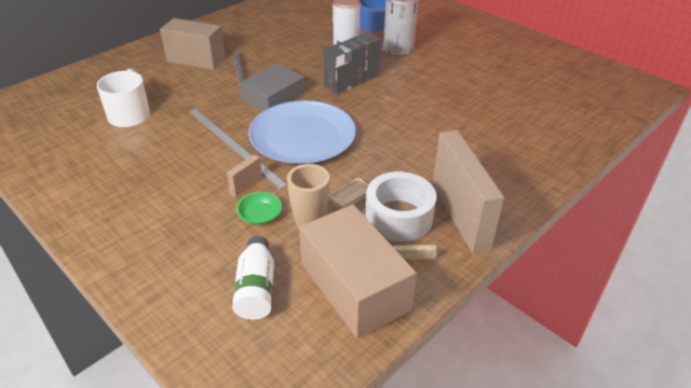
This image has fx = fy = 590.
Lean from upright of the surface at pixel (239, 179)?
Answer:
0°
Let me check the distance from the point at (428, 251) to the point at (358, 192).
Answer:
17.0cm
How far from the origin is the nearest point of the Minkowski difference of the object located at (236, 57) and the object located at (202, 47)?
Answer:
1.9cm
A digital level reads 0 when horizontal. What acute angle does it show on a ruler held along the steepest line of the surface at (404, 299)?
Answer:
90°
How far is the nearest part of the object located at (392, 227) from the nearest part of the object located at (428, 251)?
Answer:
2.6cm
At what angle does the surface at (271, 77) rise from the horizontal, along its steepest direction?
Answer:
0°
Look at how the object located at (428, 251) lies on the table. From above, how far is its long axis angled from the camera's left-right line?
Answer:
1°
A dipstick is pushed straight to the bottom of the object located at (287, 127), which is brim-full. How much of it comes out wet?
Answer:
1.4cm
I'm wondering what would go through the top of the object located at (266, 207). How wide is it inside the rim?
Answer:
6.2cm
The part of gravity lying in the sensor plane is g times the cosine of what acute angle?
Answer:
42°
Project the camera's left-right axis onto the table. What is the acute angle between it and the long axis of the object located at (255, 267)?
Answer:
88°
